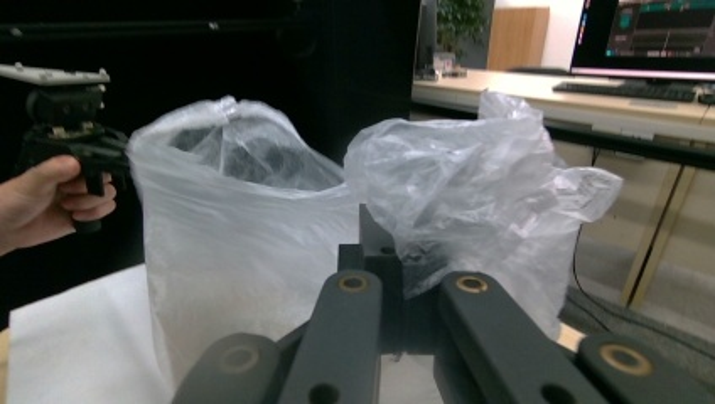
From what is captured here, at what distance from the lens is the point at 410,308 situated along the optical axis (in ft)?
0.264

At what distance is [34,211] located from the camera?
1.147ft

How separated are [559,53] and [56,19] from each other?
2.340 meters

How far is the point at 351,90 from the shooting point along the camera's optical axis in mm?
1299

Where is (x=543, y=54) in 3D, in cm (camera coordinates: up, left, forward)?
(89.1, -113.1, 220.4)

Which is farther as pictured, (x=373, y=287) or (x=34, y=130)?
(x=34, y=130)

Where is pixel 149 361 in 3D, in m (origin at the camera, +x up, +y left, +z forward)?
(-0.189, 0.245, 0.429)

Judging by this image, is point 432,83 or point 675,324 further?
point 432,83

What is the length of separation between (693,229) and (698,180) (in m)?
0.170

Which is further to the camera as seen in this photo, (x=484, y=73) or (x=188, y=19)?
(x=484, y=73)

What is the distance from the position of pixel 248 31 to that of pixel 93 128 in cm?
79.4

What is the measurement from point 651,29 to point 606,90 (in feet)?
1.058

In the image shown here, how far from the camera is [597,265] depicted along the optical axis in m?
1.631

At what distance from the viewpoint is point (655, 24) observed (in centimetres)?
144.7

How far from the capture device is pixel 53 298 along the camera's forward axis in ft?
1.750

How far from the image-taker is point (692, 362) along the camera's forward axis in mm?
1192

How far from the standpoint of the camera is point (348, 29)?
4.008 feet
